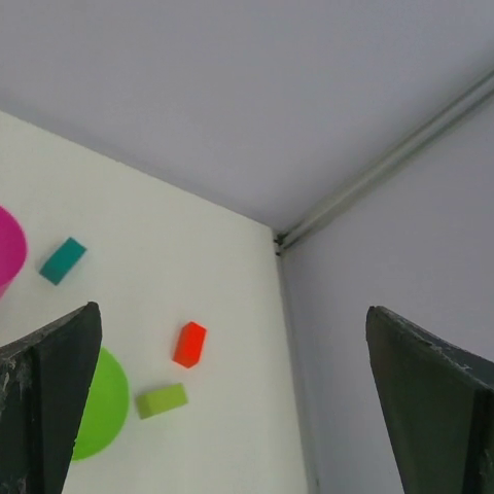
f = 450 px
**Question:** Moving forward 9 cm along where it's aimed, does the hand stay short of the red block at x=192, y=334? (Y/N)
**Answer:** Y

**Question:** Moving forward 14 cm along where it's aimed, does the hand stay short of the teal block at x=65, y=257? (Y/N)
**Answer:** Y

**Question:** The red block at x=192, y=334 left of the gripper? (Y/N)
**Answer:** Y

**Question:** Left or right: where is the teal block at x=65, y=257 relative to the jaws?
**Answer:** left

